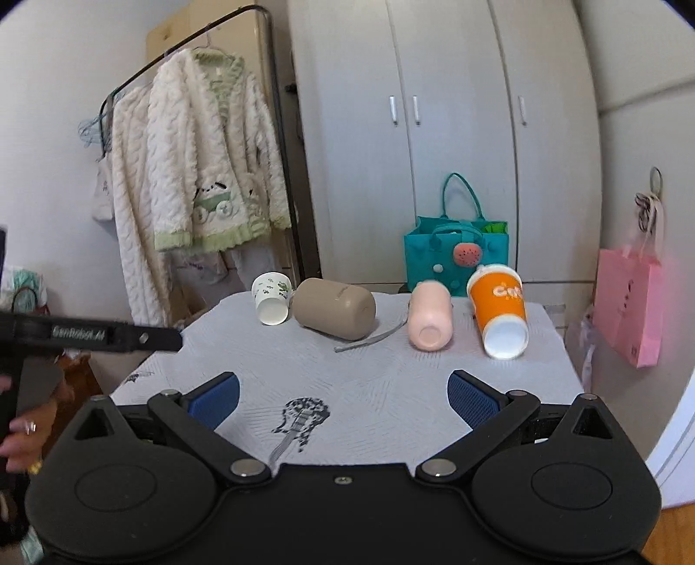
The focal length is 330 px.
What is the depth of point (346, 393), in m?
0.350
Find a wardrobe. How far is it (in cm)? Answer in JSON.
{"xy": [434, 131], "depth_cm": 90.0}
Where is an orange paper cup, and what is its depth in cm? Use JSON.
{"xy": [501, 311], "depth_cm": 36.5}
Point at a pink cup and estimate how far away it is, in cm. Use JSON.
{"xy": [429, 315], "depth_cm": 39.3}
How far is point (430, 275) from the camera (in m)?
0.905
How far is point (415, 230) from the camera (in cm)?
90.9
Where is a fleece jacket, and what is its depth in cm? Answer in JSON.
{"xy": [209, 174], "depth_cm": 78.8}
